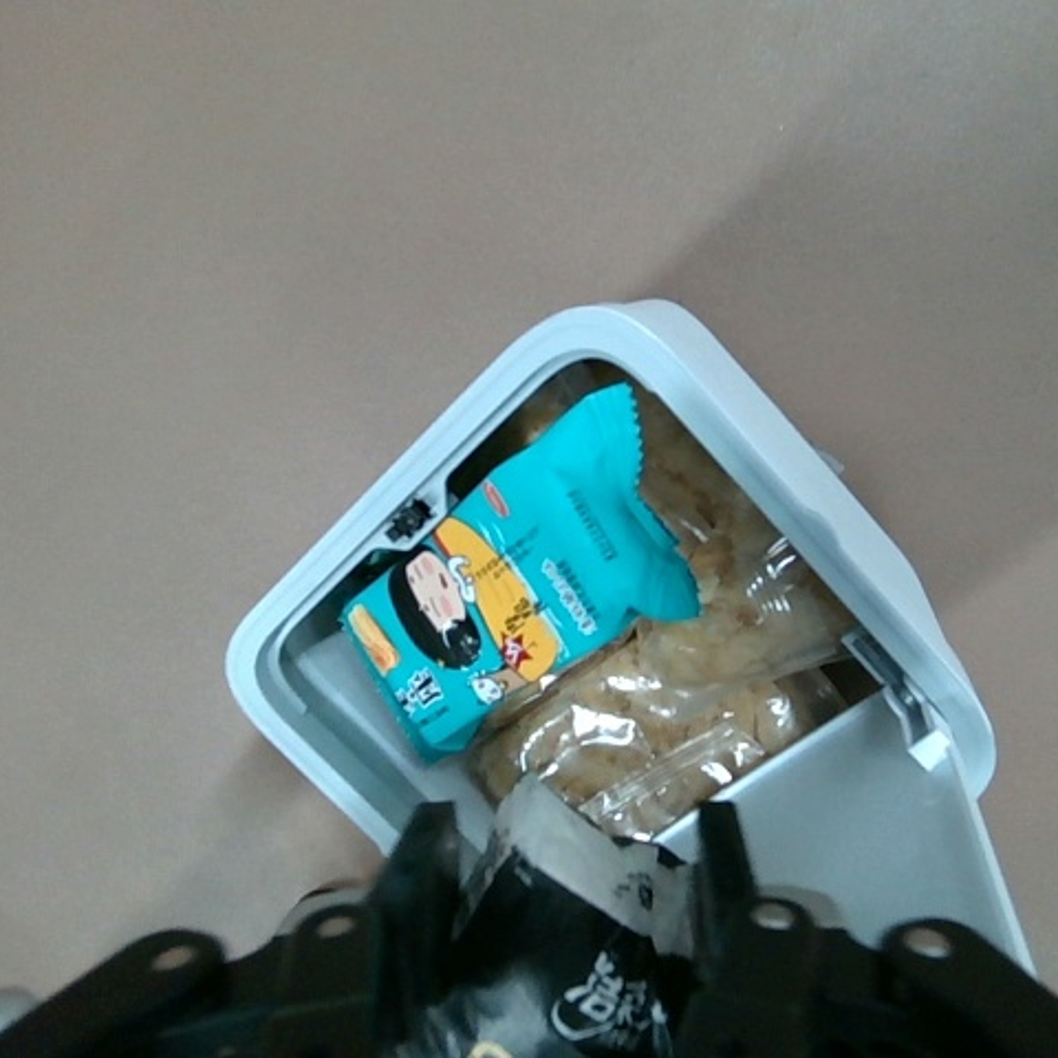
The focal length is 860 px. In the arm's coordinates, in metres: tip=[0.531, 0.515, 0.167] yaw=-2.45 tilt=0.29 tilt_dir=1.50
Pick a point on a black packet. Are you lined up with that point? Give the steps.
Black packet: at (583, 959)
Where the gripper would land: (575, 842)
Gap right in the picture ≈ 0.011 m
Gap up in the picture ≈ 0.008 m, after correcting for the viewing angle (in raw pixels, the point is below the landing spot)
Picture right, in the arm's axes = (cos(yaw), sin(yaw)) = (cos(-2.45), sin(-2.45)) = (-0.770, -0.638)
Picture up, in the arm's axes = (-sin(yaw), cos(yaw)) = (0.638, -0.770)
Move = gap right × picture right + gap up × picture up = 0.011 × (-0.770, -0.638) + 0.008 × (0.638, -0.770) = (-0.003, -0.013) m
Goal = tip + move = (0.531, 0.515) + (-0.003, -0.013) = (0.528, 0.502) m
Length of the move = √((-0.003)² + (-0.013)²) = 0.013 m
Lined up (within 0.02 m)? 0.013 < 0.02, so yes
